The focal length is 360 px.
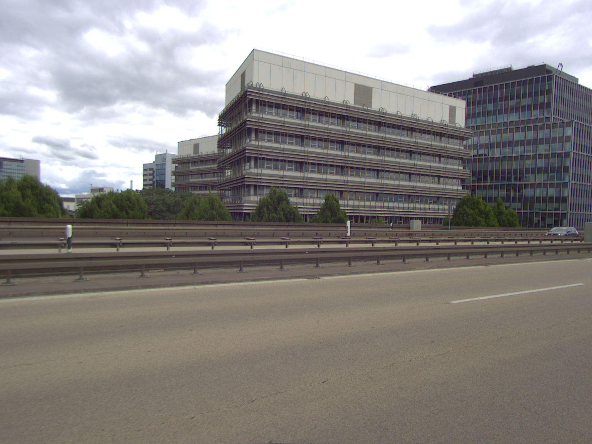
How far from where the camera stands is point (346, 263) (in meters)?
12.2

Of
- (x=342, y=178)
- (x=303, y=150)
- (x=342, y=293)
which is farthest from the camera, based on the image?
(x=342, y=178)

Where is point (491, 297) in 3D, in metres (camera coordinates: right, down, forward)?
(4.02, 1.49, 7.70)

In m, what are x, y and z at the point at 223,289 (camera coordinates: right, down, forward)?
(-1.55, 1.38, 7.67)

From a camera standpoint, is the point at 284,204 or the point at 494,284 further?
the point at 284,204

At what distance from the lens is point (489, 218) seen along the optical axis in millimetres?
56826

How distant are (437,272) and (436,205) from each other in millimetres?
70598

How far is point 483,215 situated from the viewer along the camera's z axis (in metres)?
56.3

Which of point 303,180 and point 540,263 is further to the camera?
point 303,180

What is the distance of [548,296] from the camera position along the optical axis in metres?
7.89

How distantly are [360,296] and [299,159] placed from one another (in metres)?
56.3

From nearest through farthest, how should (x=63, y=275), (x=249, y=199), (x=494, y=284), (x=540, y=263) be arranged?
(x=63, y=275)
(x=494, y=284)
(x=540, y=263)
(x=249, y=199)

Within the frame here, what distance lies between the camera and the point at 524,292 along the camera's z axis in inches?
327

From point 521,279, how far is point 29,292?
470 inches

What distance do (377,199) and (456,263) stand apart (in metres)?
58.6

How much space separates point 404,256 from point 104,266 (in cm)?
1069

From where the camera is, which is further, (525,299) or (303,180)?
(303,180)

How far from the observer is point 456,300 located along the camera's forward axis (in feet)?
23.6

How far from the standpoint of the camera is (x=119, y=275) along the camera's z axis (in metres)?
8.43

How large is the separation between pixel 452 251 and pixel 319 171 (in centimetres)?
4871

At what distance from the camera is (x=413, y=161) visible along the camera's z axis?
243 ft

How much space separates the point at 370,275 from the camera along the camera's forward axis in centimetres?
1039

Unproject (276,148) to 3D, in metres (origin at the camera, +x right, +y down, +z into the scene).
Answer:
(-3.18, -11.25, 58.43)
